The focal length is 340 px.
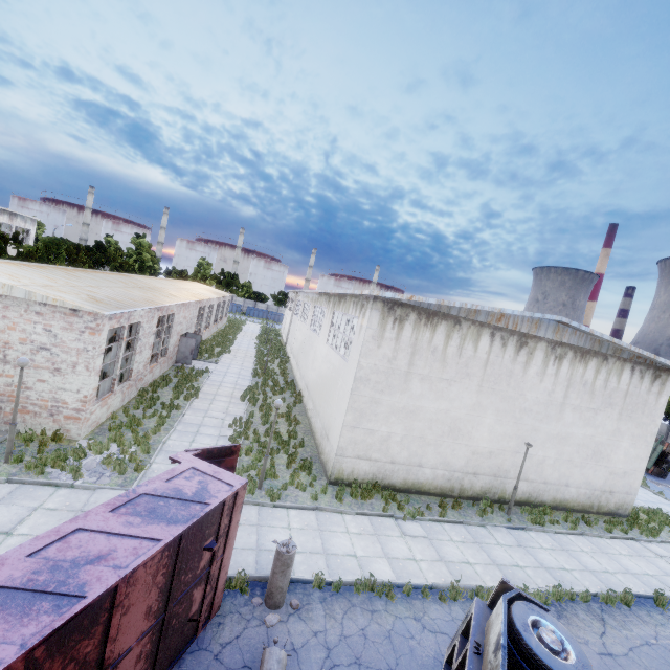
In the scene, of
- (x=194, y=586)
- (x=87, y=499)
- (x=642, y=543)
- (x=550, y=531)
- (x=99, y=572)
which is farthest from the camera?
(x=642, y=543)

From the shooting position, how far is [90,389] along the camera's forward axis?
42.1 feet

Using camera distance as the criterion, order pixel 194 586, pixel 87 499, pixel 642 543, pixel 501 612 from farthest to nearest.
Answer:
pixel 642 543 → pixel 87 499 → pixel 194 586 → pixel 501 612

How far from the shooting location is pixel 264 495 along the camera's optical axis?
1211 centimetres

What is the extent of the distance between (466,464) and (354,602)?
8.51m

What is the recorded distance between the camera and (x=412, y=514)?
12602 mm

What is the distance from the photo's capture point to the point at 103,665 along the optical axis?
4457 millimetres

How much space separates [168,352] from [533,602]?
23206 millimetres

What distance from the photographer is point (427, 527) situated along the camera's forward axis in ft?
41.2

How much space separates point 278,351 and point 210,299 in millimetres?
9792

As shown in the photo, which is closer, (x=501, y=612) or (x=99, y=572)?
(x=99, y=572)

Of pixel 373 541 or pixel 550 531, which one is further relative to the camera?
pixel 550 531

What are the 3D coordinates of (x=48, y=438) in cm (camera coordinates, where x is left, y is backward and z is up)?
(1070, -1252, -385)

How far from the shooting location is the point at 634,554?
14.1 meters

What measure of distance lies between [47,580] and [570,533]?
1797 centimetres

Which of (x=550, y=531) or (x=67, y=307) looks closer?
(x=67, y=307)

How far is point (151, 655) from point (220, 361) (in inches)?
1020

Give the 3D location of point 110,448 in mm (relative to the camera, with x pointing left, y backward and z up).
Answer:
(8541, -12742, -4320)

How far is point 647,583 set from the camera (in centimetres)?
1227

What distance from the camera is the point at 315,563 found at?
953 cm

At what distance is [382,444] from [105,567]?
11.0 metres

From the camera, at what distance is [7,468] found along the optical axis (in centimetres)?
1043

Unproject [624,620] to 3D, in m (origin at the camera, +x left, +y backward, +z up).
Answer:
(-8.78, -10.16, -8.66)
